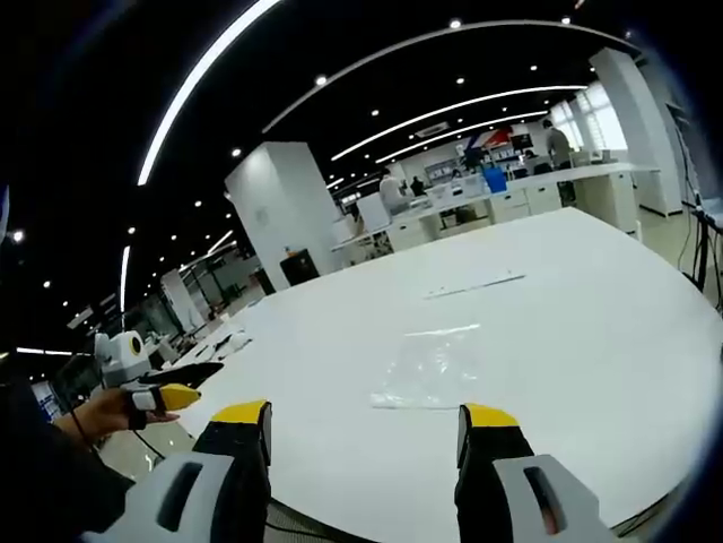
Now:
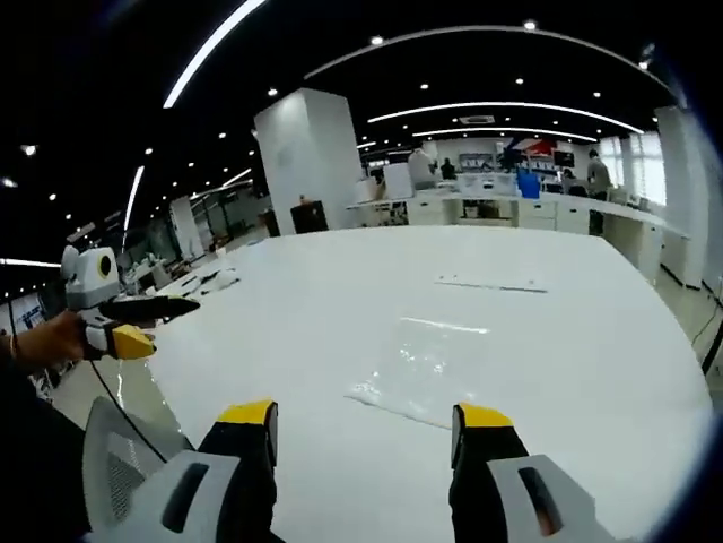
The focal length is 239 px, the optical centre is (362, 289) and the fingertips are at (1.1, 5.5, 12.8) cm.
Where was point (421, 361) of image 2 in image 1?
[428, 365]
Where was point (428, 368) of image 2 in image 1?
[435, 369]
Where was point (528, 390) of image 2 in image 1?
[526, 364]
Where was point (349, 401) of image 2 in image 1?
[375, 410]
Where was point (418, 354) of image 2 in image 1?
[424, 361]
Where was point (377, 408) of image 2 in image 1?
[402, 410]
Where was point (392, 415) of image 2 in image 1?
[416, 412]
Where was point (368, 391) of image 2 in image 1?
[391, 398]
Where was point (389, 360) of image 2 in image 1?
[398, 370]
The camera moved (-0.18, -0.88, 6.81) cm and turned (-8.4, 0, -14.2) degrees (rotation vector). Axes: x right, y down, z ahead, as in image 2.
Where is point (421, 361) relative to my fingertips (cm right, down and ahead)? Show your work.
Same point in image 1: (428, 365)
Lens distortion: too large to triangulate
Depth by eye ≈ 35.0 cm
Right of the camera ≈ 9.2 cm
Down from the camera ≈ 11.1 cm
From the fingertips = (right, down, depth) - fingertips = (9.2, 11.1, 35.0) - (1.1, 5.5, 12.8) = (8.1, 5.6, 22.2) cm
Would the fingertips close on that exact spot? no
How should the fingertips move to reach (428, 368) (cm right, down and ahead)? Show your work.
Same point in image 1: (435, 369)
Lens distortion: too large to triangulate
Depth by eye ≈ 33.4 cm
Right of the camera ≈ 9.9 cm
Down from the camera ≈ 11.7 cm
From the fingertips = (right, down, depth) - fingertips = (9.9, 11.7, 33.4) - (1.1, 5.5, 12.8) = (8.8, 6.2, 20.6) cm
Would the fingertips close on that exact spot? no
